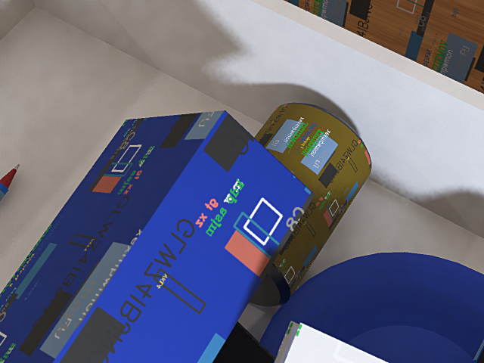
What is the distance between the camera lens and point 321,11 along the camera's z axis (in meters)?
0.957

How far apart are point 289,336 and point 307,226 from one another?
4.97 inches

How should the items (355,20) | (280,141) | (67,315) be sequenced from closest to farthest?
1. (67,315)
2. (280,141)
3. (355,20)

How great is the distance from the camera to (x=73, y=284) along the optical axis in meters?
0.373

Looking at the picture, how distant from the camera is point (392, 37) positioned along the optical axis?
0.927 m

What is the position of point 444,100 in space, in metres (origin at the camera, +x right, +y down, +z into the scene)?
(0.114, -0.045, 0.468)

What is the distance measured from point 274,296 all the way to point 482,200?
14.6 centimetres

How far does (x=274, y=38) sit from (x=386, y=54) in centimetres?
7.3

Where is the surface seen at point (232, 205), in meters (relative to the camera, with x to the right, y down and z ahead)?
(-0.004, 0.011, 0.381)

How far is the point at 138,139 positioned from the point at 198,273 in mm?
95

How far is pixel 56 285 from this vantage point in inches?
15.23

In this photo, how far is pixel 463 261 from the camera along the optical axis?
0.538 meters

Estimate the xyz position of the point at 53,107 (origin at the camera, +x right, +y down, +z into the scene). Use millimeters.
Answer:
(-135, -53, 597)

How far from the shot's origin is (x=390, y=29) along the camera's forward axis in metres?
0.919

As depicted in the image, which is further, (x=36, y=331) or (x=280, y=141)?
(x=280, y=141)

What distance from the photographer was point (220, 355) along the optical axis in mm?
472

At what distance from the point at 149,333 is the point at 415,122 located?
0.222 metres

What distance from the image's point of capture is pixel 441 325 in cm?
50.8

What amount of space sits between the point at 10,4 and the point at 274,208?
327mm

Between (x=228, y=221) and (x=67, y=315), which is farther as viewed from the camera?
(x=228, y=221)

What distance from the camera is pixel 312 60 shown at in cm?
50.6

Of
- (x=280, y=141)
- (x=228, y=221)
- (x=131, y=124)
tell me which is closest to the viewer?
(x=228, y=221)

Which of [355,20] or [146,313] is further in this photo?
[355,20]
